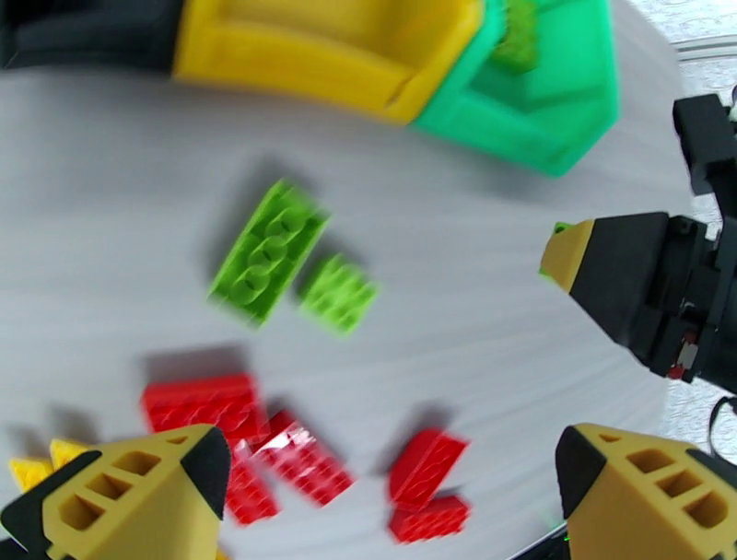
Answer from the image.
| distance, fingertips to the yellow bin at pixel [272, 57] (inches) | 6.2 |
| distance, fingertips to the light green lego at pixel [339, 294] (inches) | 4.5 |
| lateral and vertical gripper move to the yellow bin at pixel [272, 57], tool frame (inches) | left: 1.9 and up: 4.0 |
